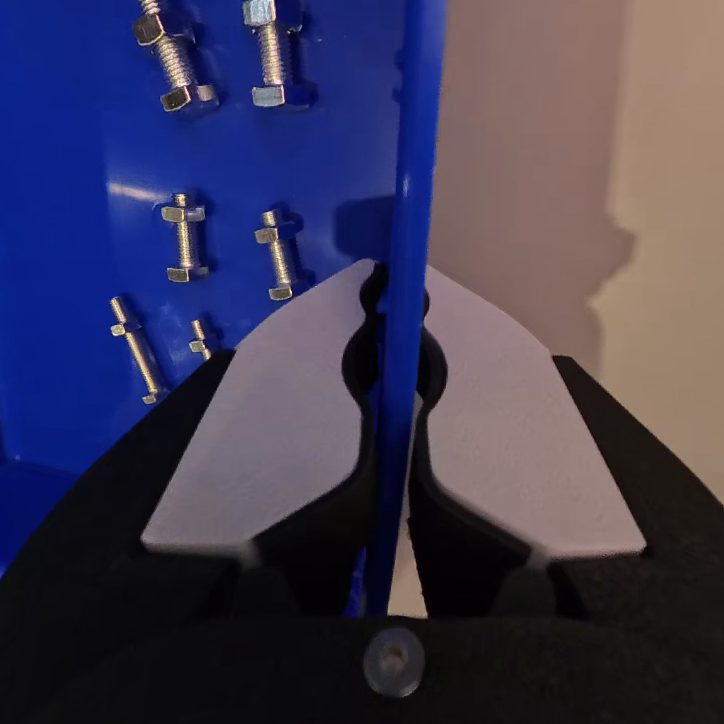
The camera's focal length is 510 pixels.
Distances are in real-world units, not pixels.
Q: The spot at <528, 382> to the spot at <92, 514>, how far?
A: 68mm
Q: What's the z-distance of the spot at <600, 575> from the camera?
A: 62mm
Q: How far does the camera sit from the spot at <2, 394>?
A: 242mm
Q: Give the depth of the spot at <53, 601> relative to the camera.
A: 63mm
